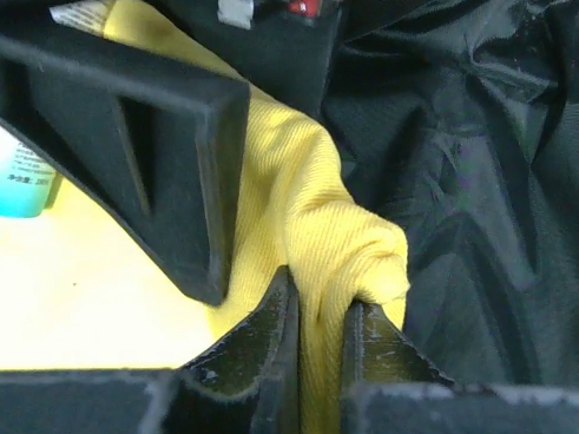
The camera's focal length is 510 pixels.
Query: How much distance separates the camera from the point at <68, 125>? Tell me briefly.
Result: From the viewpoint of this photo, the point at <68, 125> is 0.144 m away.
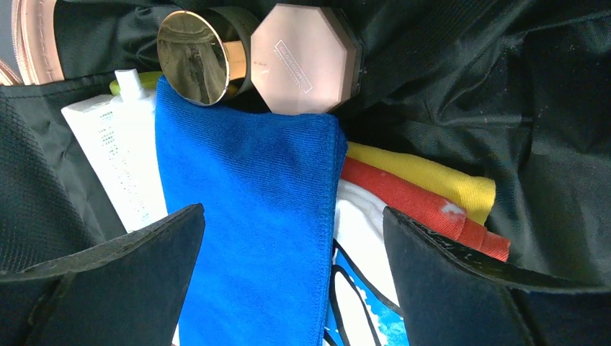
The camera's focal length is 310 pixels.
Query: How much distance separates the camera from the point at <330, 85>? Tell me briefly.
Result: From the viewpoint of this photo, the point at <330, 85> is 0.168 m away.
